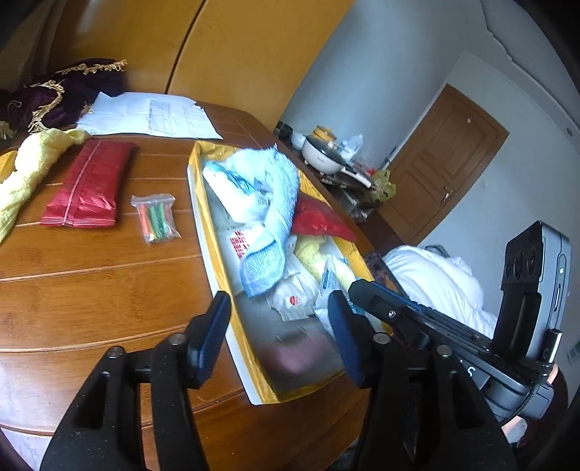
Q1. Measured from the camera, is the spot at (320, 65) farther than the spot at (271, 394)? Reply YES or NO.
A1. YES

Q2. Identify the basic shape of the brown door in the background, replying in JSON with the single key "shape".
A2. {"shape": "rectangular"}

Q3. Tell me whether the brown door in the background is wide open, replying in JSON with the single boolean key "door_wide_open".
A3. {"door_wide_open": false}

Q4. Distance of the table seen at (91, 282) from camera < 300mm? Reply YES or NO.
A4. YES

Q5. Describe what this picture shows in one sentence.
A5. A black gripper reaches toward a yellow-rimmed bin of cloths and packets on a wooden table, with a red packet and other items beside it and a brown door in the background.

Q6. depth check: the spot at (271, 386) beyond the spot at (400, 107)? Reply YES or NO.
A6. NO

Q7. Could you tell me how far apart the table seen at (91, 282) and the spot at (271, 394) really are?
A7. 162mm

